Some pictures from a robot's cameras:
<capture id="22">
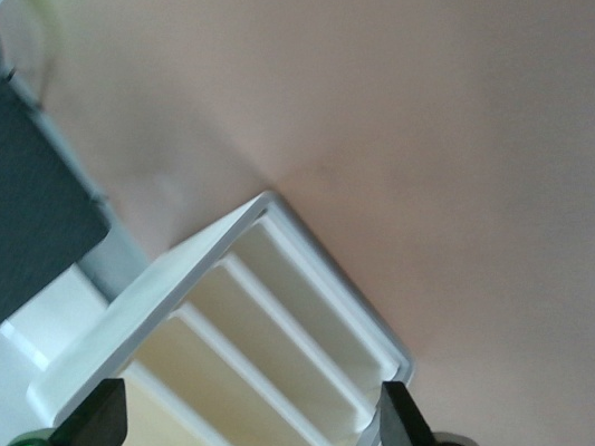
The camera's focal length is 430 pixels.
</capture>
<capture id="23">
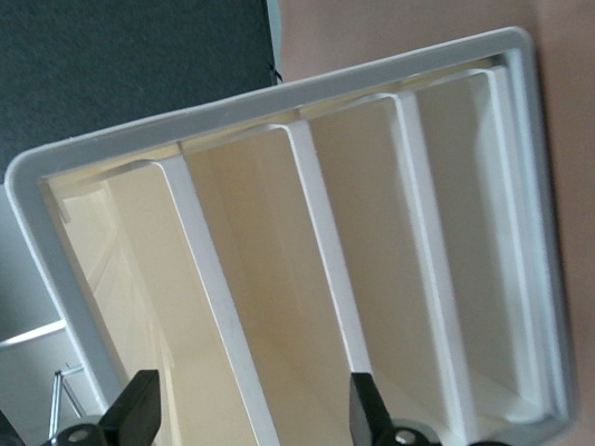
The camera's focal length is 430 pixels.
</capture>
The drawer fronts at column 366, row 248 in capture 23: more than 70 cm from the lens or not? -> no
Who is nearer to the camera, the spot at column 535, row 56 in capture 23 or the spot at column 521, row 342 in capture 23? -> the spot at column 535, row 56 in capture 23
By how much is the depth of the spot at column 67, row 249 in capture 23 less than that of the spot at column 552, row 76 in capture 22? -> 5.9 cm
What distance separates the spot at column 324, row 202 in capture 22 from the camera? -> 43.2 cm
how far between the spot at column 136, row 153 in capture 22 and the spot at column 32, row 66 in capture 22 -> 19.1 cm
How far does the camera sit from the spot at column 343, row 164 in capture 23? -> 27.0 cm
